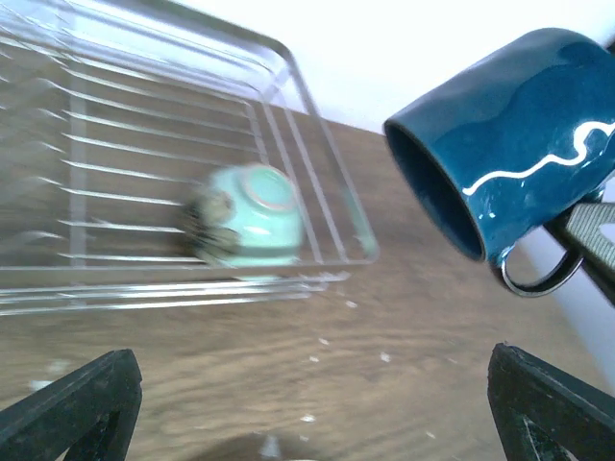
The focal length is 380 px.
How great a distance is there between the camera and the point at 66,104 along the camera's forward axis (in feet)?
1.235

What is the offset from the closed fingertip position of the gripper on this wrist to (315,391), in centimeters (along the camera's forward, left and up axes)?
(24.5, -0.3, -10.8)

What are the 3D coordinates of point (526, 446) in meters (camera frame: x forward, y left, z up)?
(0.079, -0.046, -0.045)

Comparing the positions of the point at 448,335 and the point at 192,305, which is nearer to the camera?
the point at 192,305

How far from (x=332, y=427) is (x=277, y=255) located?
6.26 inches

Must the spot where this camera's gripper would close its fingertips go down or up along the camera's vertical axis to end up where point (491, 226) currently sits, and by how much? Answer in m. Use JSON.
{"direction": "up", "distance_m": 0.038}

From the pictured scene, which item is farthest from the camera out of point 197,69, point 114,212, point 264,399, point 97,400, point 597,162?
point 197,69

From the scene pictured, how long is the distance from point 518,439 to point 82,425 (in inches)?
3.56

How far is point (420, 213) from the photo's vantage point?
609 millimetres

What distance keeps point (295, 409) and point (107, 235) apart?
0.221m

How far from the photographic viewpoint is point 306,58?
522 mm

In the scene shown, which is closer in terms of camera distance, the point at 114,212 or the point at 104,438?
the point at 104,438

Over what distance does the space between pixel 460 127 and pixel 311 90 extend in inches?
17.93

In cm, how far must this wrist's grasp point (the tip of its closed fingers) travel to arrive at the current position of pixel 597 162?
15.3

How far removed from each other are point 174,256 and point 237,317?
0.080 metres

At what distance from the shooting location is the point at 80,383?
2.86 inches

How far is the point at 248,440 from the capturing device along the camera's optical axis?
288 mm

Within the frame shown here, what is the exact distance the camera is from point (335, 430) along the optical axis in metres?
0.328

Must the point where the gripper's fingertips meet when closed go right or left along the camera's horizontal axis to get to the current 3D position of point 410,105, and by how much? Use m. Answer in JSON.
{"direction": "right", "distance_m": 0.049}

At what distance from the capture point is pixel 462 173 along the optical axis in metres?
0.155

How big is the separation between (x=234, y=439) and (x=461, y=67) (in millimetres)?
619

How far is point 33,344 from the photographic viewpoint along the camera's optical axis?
253 mm

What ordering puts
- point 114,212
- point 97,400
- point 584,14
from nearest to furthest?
point 97,400, point 114,212, point 584,14

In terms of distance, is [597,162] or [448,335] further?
[448,335]

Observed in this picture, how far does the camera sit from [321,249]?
0.448m

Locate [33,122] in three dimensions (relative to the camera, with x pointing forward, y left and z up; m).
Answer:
(0.348, 0.260, 0.104)

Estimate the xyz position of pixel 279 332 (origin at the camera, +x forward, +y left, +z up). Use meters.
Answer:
(0.355, 0.030, -0.093)
